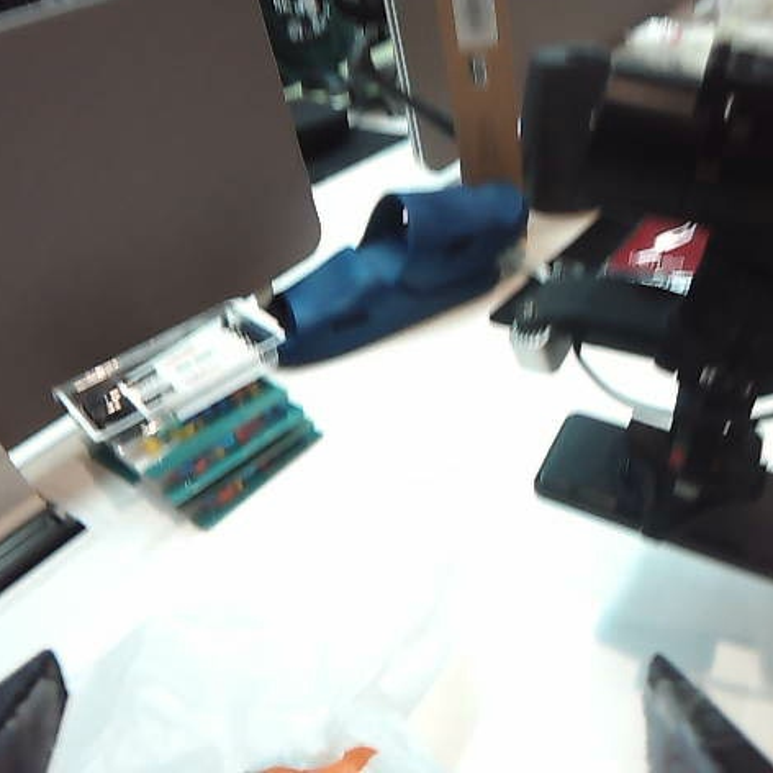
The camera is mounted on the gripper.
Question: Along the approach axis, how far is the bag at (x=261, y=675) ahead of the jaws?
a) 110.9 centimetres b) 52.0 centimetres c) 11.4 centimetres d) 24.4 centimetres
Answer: d)

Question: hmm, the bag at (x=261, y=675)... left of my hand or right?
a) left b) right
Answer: a)

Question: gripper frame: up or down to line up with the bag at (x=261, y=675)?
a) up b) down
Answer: b)

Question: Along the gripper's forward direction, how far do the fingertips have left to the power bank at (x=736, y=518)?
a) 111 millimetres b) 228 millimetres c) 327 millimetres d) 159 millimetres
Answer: b)

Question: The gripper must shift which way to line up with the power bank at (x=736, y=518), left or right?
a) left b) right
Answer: b)

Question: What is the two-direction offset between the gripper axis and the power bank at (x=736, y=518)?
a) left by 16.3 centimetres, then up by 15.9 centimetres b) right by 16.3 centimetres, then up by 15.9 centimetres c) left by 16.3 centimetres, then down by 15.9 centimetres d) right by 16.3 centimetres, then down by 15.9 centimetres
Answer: d)

